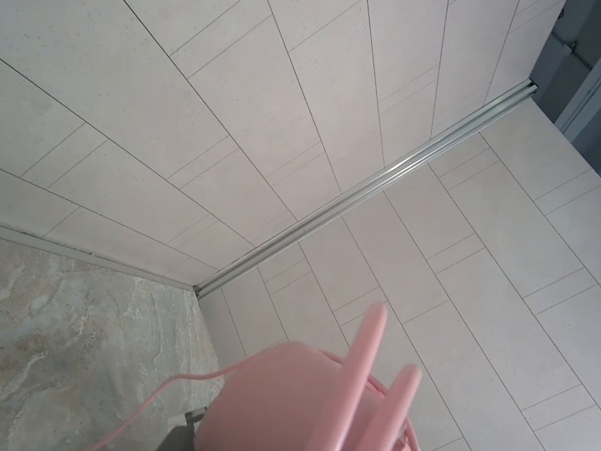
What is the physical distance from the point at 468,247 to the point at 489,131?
0.28 metres

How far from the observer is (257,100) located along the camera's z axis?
1.720 ft

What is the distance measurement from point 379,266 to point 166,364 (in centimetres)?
53.0

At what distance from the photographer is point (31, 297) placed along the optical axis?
430 mm

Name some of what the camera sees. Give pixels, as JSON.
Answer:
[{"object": "pink headset", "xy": [276, 426]}]

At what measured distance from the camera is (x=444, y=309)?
78.8 centimetres

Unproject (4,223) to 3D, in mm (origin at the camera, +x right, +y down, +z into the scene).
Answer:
(-436, -4, 464)

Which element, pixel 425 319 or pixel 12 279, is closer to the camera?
pixel 12 279

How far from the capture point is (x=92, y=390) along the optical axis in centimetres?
44.5

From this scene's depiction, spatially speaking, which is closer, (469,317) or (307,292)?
(469,317)

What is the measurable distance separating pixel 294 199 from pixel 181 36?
460 millimetres

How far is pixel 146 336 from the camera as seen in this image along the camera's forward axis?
608 millimetres

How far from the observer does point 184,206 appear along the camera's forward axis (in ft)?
2.11

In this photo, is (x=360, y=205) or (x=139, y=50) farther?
(x=360, y=205)

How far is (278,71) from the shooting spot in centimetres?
50.1

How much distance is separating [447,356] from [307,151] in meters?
0.51

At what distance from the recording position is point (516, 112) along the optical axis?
0.87 metres

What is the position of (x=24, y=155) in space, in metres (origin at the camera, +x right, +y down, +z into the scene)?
(-0.353, -0.083, 0.409)
